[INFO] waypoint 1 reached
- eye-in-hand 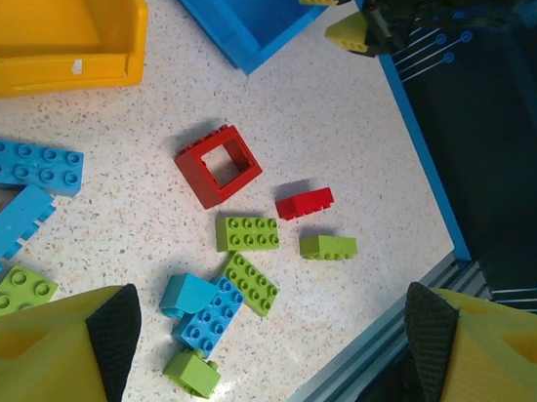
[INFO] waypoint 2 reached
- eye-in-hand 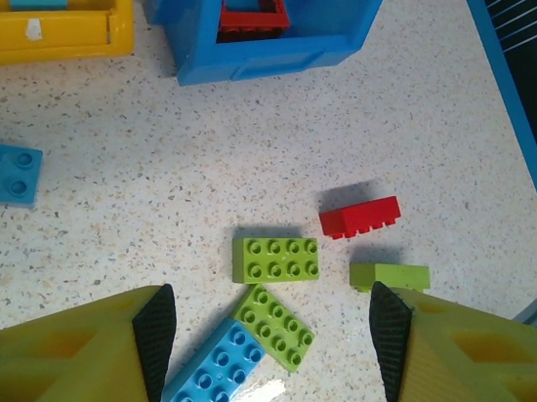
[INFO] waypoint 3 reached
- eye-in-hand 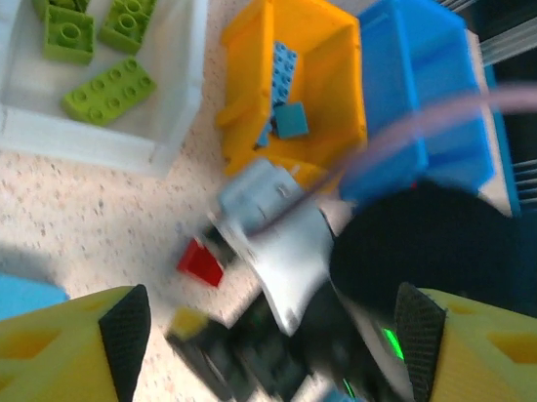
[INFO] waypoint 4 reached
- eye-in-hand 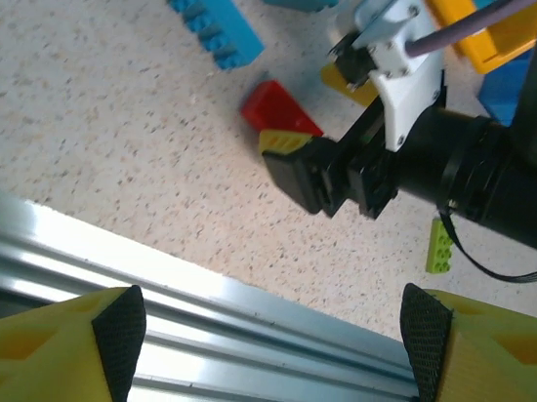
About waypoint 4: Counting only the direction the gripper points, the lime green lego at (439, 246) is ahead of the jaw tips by 29.2 centimeters.
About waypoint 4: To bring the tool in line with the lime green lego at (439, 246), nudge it right.
